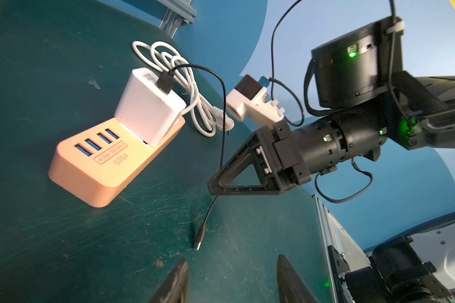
the white charger at (148, 111) horizontal side vs hand = left
the white charger at (148, 111) above/below tool axis (wrist cam) = up 0.05 meters
the white charger at (148, 111) camera distance = 0.16 meters
